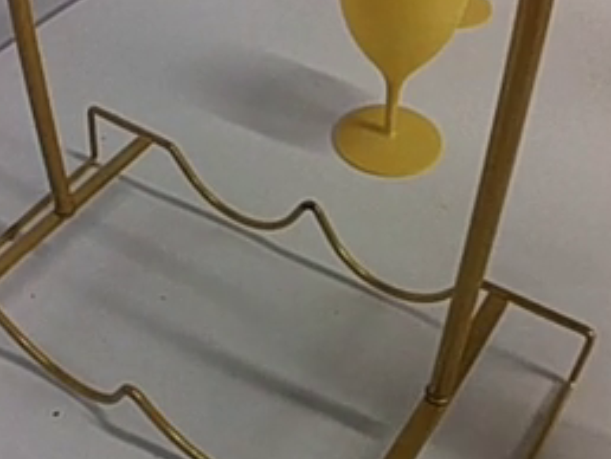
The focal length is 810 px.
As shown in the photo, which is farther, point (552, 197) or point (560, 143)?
point (560, 143)

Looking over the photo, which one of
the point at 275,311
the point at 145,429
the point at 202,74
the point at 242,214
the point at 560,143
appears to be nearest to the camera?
the point at 145,429

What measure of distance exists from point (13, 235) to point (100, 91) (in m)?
0.154

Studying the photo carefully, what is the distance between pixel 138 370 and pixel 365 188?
0.191 metres

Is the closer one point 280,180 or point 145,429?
point 145,429

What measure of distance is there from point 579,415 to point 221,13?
445 millimetres

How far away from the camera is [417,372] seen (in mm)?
424

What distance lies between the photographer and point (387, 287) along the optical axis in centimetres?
45.6

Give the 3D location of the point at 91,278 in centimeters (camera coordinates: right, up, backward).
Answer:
(-12.7, -2.9, -46.8)

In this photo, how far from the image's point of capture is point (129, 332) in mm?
441

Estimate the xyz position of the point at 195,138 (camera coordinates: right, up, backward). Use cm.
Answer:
(-7.7, 6.3, -55.6)

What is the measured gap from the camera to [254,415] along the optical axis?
406mm

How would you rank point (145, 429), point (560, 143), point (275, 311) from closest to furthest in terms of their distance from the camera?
1. point (145, 429)
2. point (275, 311)
3. point (560, 143)

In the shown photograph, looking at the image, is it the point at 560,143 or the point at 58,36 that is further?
the point at 58,36

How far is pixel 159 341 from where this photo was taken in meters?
0.438

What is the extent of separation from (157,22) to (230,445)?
0.398 metres

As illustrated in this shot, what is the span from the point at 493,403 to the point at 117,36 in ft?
1.407

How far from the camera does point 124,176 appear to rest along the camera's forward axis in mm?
529

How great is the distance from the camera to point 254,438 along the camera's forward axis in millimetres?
396

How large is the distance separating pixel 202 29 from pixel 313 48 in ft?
0.316

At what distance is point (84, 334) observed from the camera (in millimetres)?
439

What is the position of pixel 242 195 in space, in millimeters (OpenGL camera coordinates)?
(-40, 22, -517)

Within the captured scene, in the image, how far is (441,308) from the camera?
454 mm
